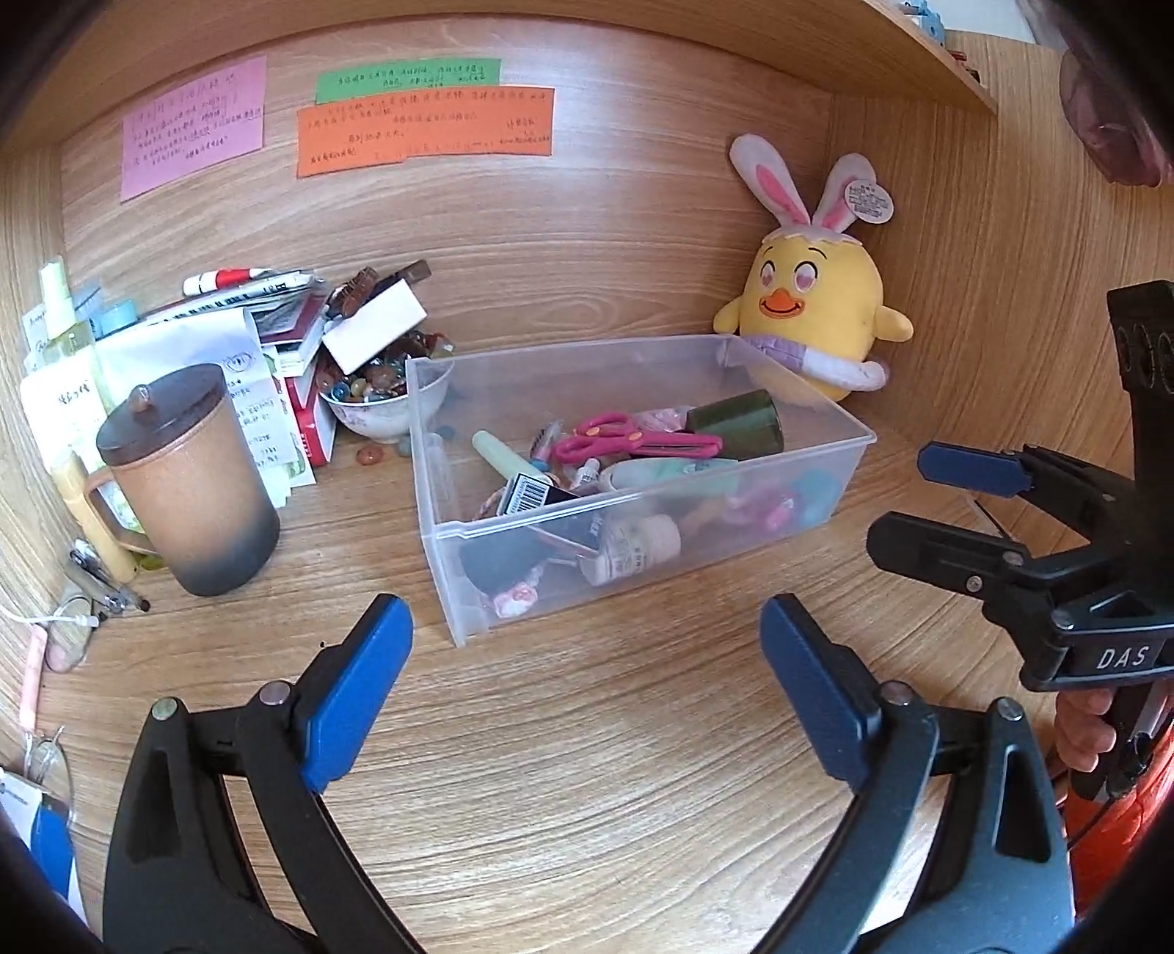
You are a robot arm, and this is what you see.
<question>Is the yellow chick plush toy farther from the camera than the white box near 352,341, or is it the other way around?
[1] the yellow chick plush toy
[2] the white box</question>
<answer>1</answer>
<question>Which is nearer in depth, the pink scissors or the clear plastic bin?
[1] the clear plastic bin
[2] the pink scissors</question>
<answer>1</answer>
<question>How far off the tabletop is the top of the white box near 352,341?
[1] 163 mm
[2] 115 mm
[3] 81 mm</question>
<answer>2</answer>
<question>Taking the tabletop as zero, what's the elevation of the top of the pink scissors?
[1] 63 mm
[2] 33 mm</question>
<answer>1</answer>
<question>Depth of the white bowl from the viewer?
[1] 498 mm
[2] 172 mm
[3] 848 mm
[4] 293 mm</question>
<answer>4</answer>
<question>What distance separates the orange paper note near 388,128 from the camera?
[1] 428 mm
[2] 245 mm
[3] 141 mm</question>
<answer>2</answer>
